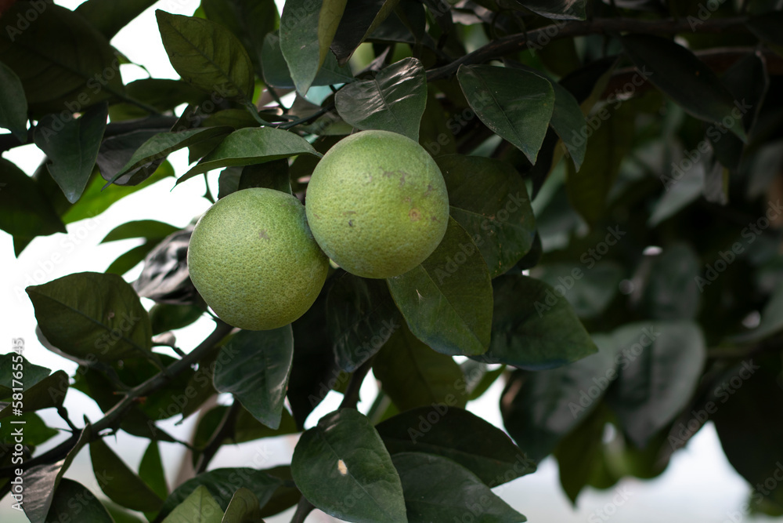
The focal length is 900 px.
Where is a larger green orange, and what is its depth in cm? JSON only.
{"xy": [377, 205], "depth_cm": 39.3}
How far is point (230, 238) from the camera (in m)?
0.411
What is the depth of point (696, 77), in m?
0.547
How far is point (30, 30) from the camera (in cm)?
54.0
